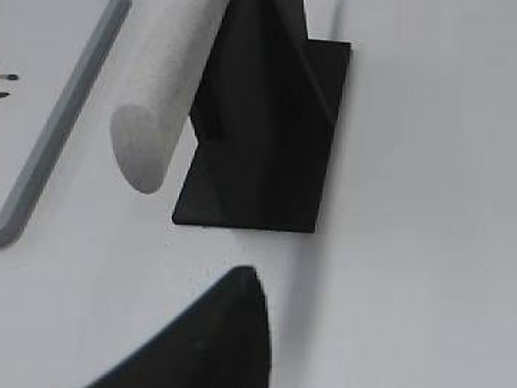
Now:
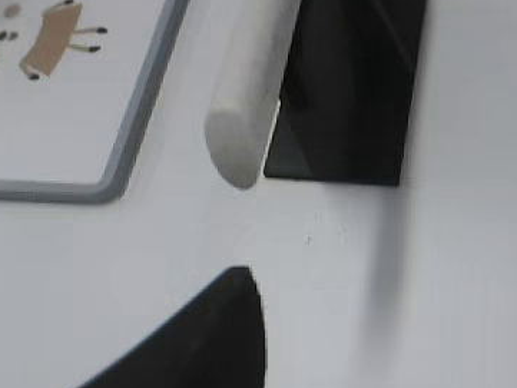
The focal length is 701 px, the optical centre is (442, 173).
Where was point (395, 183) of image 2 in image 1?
[311, 231]
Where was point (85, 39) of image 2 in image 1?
out of view
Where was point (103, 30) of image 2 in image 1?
[14, 77]
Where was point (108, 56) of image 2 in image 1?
[15, 103]
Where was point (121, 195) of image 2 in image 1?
[14, 241]
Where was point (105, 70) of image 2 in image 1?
[11, 117]
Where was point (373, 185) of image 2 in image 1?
[287, 232]
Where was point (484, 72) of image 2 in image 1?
[405, 127]
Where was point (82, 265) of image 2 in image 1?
out of view
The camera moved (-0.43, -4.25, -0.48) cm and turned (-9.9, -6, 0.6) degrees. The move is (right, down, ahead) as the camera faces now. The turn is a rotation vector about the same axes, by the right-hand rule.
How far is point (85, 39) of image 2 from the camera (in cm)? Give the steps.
Match in image 1: out of view, so can't triangulate
Estimated depth ≈ 45.7 cm
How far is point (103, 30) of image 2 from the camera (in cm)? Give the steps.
Match in image 1: (14, 77)
Lens distortion: small
With the camera's turn undone = (14, 77) rotated by (9.9, 6, -0.6) degrees = (94, -37)
Shift in y = -37 - 30 = -67 px
Pixels from centre = -37 - 173 = -210 px
Depth = (focal length × move down - pixels from centre × move ahead) / shift = (701 × (-4.25) - (-210) × (-0.48)) / (-67) = (-2979.25 - 100.8) / (-67) = -3080.05 / (-67) = 46.0 cm
